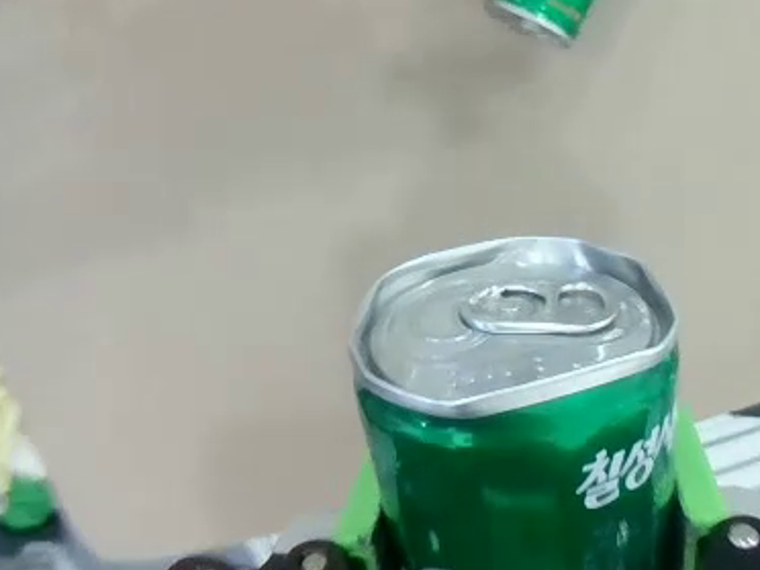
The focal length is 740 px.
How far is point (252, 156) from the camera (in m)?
0.42
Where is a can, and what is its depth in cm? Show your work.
Pixel: (517, 360)
Edge pixels: (379, 479), (669, 463)
Size in pixels = sqrt((669 - 379)^2 + (479 - 463)^2) = 290 px
Actual size: about 4.7 cm
Distance = focal length * actual size / size in pixels = 740 * 4.7 / 290 = 12.0 cm
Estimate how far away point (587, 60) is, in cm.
41.6
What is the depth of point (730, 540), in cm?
10.2
